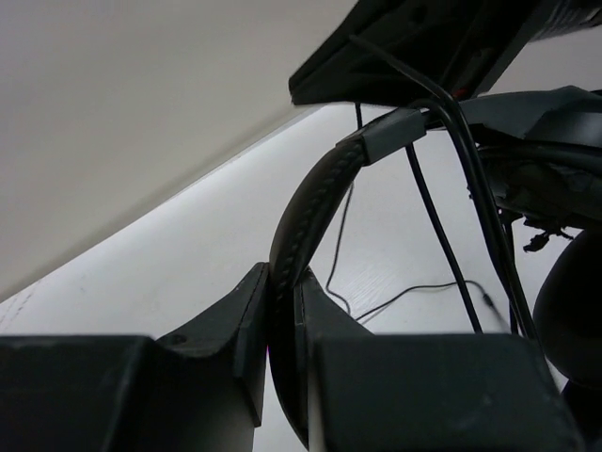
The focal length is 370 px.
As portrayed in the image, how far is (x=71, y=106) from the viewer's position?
0.49 meters

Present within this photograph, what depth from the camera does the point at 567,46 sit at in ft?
2.04

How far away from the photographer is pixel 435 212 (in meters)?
0.69

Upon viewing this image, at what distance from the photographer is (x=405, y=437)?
31 millimetres

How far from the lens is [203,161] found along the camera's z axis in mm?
729

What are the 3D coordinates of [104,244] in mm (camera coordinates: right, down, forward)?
(-355, 23, 653)

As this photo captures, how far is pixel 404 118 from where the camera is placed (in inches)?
4.55

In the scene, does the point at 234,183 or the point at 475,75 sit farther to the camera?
the point at 234,183

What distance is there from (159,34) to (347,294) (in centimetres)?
47.6

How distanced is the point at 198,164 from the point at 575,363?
0.68 meters

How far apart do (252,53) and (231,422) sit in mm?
680

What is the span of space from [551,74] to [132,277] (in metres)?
0.83

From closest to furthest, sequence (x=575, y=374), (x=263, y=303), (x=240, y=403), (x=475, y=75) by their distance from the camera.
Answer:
(x=240, y=403), (x=263, y=303), (x=575, y=374), (x=475, y=75)

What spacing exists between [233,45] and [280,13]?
10.6cm

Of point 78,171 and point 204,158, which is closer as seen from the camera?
point 78,171

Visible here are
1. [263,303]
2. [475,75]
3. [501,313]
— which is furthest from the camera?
[501,313]

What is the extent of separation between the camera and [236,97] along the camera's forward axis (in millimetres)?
683

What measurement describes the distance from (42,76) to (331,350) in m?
0.55

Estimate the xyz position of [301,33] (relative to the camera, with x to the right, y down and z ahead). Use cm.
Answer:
(-0.4, -37.7, 69.8)

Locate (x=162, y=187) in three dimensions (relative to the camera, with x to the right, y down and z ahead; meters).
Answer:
(-0.267, -0.082, 0.695)

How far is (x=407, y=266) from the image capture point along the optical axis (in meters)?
0.63

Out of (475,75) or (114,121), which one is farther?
(114,121)

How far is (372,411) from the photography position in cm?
3.2
